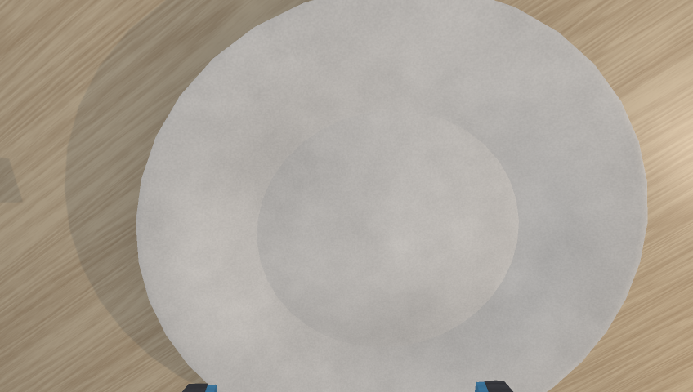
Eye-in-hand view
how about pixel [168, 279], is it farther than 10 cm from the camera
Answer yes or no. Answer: Yes.
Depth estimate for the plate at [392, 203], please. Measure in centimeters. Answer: 19.2 cm.
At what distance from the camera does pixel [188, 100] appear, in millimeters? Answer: 155 mm.
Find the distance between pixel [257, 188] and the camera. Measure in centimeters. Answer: 18.6 cm.
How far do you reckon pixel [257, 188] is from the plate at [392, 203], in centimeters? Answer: 5.8 cm.
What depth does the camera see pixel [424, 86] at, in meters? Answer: 0.170 m.
